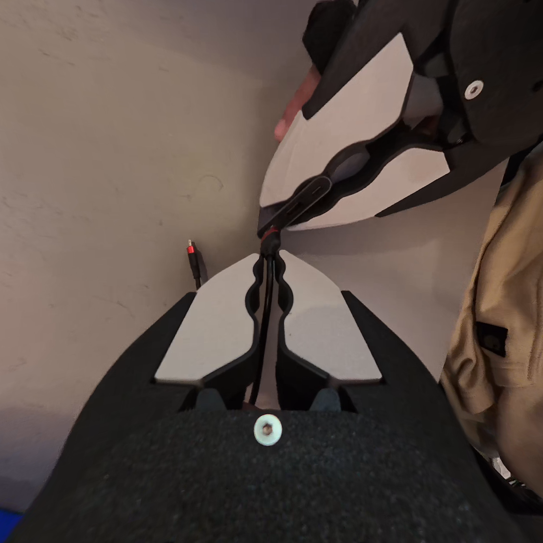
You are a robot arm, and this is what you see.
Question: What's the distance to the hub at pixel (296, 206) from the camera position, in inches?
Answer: ~5.2 in.

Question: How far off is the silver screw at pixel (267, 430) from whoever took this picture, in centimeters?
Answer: ~5.2 cm.

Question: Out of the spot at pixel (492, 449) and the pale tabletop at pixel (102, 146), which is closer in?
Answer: The pale tabletop at pixel (102, 146).

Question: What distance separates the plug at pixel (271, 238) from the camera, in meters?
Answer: ~0.129 m.

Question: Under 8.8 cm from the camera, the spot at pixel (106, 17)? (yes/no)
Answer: No.

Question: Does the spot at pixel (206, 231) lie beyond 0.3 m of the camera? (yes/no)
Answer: No.

